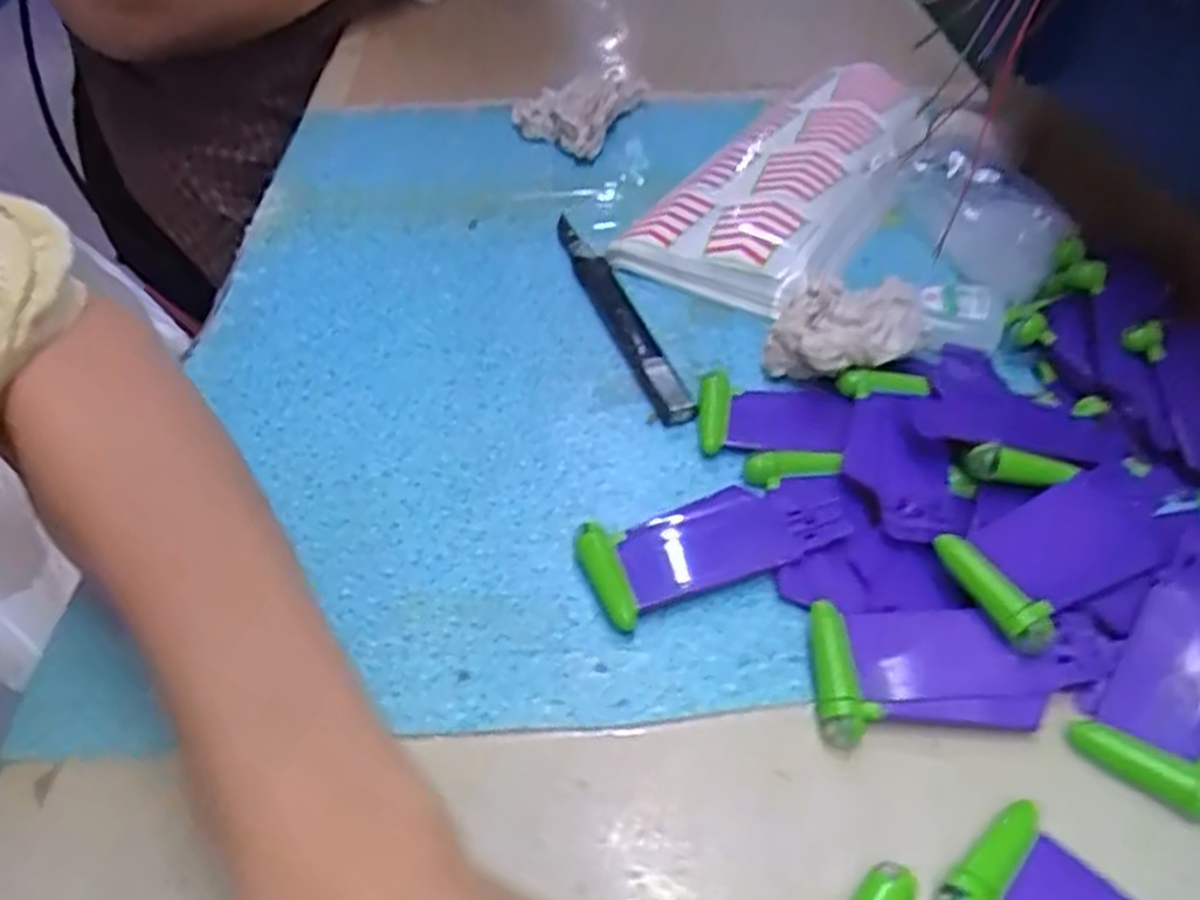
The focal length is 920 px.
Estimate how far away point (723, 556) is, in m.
0.317
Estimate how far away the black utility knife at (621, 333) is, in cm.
42.6
